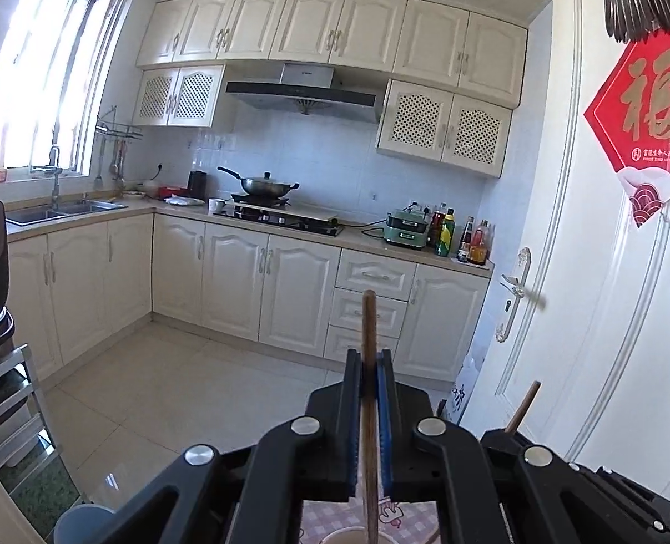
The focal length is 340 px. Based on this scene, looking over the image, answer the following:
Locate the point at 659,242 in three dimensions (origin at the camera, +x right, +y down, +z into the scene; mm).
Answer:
(478, -47, 336)

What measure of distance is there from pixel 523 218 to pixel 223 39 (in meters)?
2.047

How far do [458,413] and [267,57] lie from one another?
210.9cm

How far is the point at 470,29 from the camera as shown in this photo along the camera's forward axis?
59.57 inches

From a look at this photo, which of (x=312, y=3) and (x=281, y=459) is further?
(x=312, y=3)

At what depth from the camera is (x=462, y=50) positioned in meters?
1.560

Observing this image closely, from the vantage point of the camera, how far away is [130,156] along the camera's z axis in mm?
2155

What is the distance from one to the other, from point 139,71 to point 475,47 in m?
2.292

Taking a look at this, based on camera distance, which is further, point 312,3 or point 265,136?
point 265,136

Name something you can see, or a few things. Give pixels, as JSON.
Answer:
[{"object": "wooden chopstick", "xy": [368, 432]}]

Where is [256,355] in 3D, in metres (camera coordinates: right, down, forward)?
(-0.471, 0.494, 1.968)

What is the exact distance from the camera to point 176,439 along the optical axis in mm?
1198

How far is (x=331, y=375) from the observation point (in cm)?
191.6

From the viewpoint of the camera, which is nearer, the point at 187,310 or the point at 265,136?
the point at 187,310

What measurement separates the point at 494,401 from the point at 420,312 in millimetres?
1047

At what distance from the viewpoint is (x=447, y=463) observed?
0.199ft

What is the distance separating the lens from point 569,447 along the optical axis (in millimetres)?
447

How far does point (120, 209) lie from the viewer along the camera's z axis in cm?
161.7
